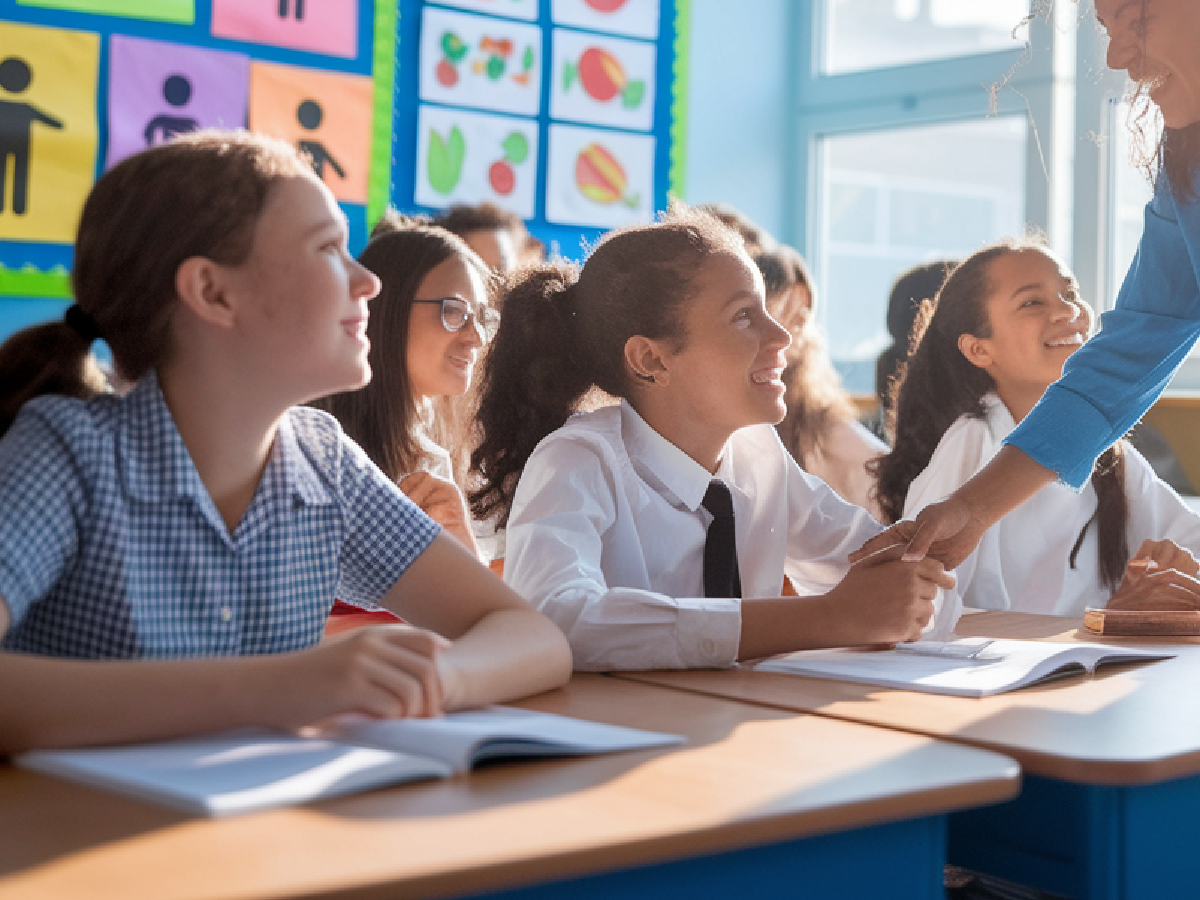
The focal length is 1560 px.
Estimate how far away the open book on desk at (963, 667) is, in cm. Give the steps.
Edge pixels: (763, 659), (1165, 656)
Actual span ≈ 35.7 cm
Span in the image = √((1165 - 763)² + (659 - 656)²) = 402 px
Distance = focal length × actual span / span in the image = 1560 × 35.7 / 402 = 138.5 cm
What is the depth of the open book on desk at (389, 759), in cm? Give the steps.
Edge pixels: (90, 784), (663, 734)
Actual span ≈ 34.0 cm
Span in the image = √((663 - 90)² + (784 - 734)²) = 575 px
Distance = focal length × actual span / span in the image = 1560 × 34.0 / 575 = 92.2 cm
